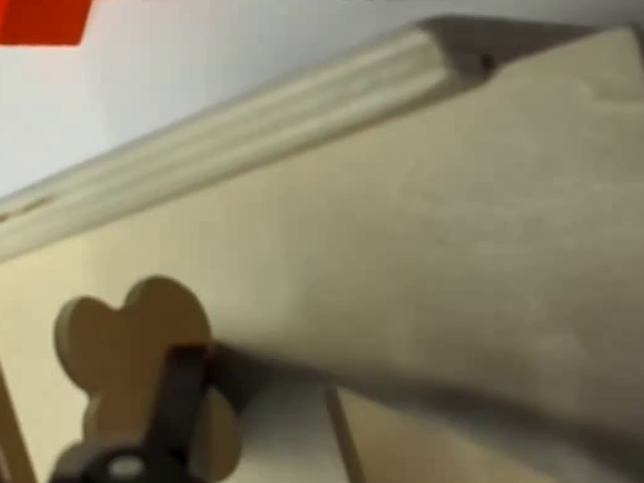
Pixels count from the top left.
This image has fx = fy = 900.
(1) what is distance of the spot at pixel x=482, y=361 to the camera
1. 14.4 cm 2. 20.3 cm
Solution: 1. 14.4 cm
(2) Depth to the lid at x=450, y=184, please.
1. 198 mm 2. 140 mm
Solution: 2. 140 mm
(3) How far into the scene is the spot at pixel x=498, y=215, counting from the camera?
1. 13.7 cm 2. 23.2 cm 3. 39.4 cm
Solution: 1. 13.7 cm
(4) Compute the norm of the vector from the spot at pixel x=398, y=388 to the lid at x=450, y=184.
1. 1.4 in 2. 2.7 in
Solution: 1. 1.4 in
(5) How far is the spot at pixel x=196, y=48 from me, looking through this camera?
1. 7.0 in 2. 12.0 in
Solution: 2. 12.0 in
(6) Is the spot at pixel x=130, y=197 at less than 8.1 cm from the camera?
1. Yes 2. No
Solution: 2. No
